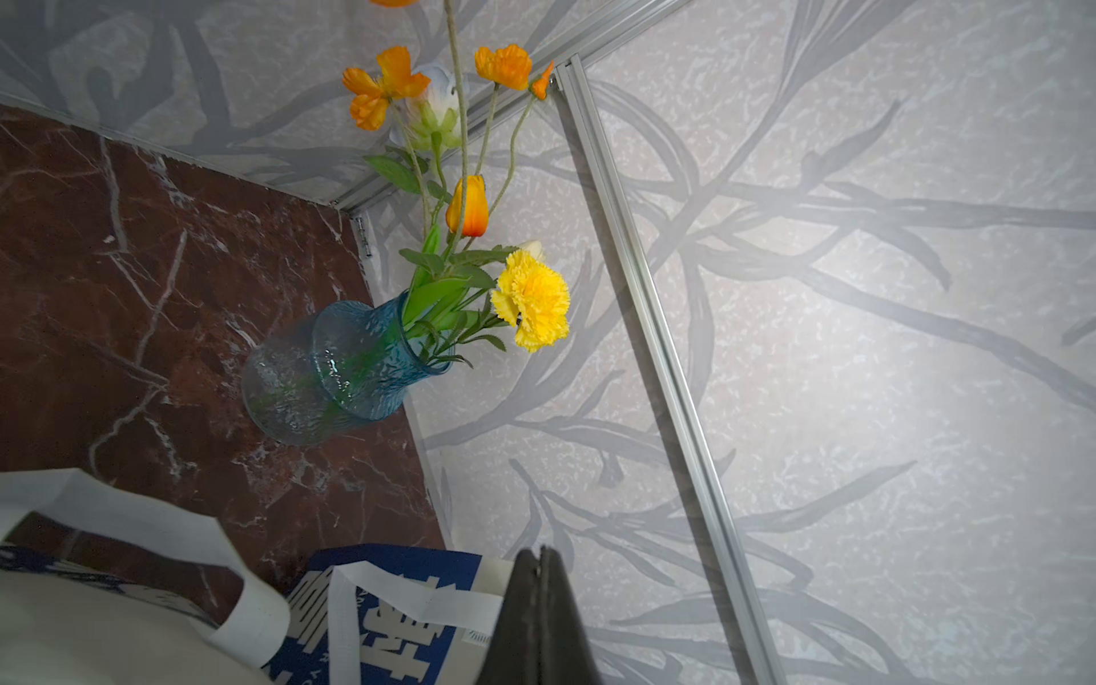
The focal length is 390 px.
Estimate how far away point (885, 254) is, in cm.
41.2
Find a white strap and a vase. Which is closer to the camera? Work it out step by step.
White strap: pixel (451, 607), depth ≈ 27.9 cm
Vase: pixel (329, 374), depth ≈ 35.8 cm
Comparison: 27.9 < 35.8
Closer to the camera: white strap
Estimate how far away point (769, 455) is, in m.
0.47
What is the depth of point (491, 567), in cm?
32.0
